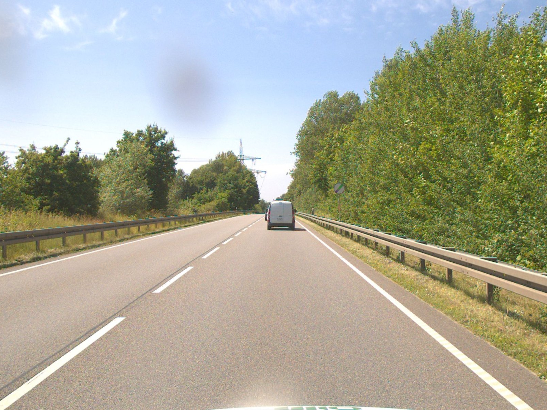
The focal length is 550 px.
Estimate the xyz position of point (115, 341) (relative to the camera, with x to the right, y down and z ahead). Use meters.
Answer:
(-1.69, 1.39, 5.98)

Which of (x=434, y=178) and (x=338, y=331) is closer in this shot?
(x=338, y=331)

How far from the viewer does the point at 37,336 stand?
6377 millimetres

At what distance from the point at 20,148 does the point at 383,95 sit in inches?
854

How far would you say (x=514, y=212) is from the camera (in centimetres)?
1236

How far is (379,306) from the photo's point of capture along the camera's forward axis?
8.38m

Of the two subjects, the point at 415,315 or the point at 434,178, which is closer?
the point at 415,315

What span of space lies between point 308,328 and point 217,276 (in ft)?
16.9

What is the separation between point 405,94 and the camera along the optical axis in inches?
1005

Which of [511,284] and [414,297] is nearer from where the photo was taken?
[511,284]

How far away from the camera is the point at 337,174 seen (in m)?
40.5

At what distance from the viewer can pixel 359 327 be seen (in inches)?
273

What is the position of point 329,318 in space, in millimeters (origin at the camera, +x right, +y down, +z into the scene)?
(755, 1471, 7473)

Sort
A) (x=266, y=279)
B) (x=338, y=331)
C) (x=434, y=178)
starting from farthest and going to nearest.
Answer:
(x=434, y=178)
(x=266, y=279)
(x=338, y=331)

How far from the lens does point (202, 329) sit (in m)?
6.85

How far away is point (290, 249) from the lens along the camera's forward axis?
18.8 metres

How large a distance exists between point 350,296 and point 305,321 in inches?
88.3

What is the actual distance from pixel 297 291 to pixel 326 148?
210ft

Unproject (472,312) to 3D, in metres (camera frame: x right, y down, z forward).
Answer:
(2.75, 1.42, 7.56)

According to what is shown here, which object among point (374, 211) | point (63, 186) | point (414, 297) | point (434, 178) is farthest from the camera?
point (63, 186)

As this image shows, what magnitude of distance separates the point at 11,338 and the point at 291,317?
343 centimetres

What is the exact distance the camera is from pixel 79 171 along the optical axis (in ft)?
111

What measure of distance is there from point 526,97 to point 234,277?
8576 millimetres
